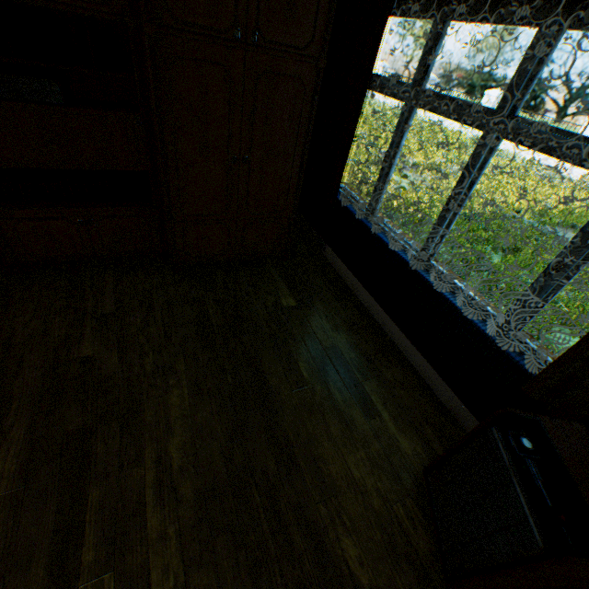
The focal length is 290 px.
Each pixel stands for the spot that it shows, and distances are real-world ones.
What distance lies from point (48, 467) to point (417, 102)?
3.69 meters

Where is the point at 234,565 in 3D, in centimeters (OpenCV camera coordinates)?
(-32, 143, 155)

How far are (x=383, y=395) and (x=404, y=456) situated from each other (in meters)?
0.49

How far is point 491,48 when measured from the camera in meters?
47.8

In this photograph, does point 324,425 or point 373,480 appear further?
point 324,425

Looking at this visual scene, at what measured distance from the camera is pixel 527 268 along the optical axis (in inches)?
231

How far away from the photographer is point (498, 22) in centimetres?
189

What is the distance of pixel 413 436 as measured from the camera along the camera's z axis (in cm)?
226

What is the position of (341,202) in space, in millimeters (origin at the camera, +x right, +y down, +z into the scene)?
(561, -1096, 3488)

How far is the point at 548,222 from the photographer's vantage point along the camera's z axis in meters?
8.27

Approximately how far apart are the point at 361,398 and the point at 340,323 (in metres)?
0.85

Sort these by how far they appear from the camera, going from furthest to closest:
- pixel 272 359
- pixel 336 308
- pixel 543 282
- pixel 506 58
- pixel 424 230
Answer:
1. pixel 506 58
2. pixel 424 230
3. pixel 336 308
4. pixel 272 359
5. pixel 543 282

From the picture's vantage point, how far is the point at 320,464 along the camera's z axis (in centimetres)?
200

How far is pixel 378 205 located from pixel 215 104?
5.94 ft

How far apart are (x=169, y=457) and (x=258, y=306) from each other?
5.07 feet

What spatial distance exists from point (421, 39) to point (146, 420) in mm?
68984

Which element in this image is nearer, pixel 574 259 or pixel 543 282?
pixel 574 259

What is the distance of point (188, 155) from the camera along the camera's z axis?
253 centimetres

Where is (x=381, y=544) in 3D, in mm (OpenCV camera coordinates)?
(510, 1466, 1728)

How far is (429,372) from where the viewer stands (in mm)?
2627

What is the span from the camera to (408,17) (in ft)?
8.13

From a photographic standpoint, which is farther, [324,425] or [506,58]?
[506,58]

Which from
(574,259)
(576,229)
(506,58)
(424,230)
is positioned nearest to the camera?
(574,259)
